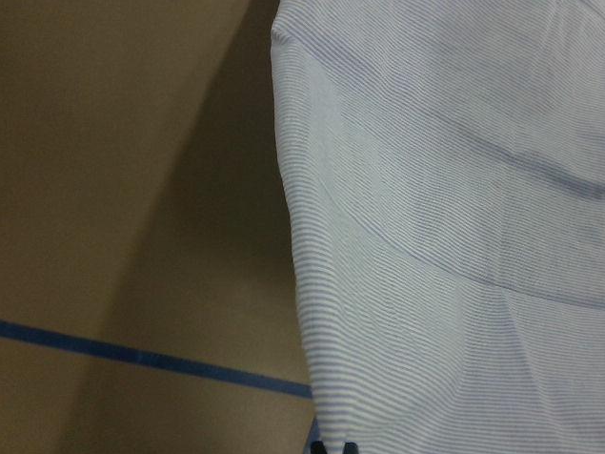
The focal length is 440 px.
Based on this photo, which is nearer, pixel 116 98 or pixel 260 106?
pixel 116 98

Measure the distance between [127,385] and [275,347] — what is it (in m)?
0.099

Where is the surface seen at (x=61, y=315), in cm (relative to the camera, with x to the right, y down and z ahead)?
(-14.7, 5.4, 27.0)

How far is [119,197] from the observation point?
27.4cm

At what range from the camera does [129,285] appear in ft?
0.918

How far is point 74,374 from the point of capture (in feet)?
0.898

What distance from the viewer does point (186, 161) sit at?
0.931 ft

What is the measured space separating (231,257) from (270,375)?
8.9 centimetres

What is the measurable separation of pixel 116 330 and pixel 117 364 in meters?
0.022

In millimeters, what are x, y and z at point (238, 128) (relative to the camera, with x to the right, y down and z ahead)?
(-42, -65, 292)

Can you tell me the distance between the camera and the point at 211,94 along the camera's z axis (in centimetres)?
28.6

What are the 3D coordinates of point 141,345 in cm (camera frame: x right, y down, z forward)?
(-10.3, 7.6, 28.4)

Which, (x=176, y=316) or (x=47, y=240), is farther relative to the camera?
(x=176, y=316)

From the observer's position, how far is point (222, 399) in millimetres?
303

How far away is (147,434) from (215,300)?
0.096m

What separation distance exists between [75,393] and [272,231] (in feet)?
0.524

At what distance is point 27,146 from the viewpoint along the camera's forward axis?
10.14 inches

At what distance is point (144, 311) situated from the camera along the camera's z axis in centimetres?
28.4

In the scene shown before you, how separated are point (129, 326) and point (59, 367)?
4.6cm

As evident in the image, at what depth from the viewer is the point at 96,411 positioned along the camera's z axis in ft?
0.912

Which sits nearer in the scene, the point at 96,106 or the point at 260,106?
the point at 96,106
